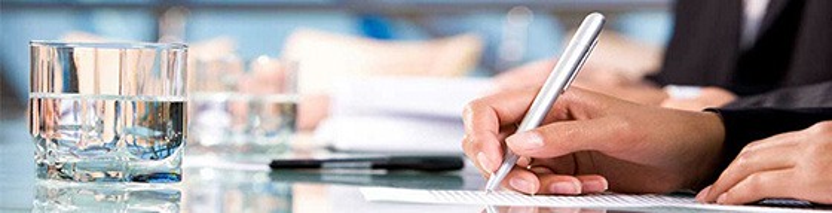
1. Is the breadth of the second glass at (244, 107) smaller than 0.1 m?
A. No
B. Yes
B
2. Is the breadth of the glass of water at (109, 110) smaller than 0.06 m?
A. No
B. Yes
A
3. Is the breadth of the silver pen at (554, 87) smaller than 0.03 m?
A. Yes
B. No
A
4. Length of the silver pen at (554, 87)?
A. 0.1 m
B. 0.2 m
A
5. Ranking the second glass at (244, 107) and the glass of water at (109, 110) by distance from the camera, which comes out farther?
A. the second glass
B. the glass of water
A
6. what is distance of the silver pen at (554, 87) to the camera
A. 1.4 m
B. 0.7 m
A
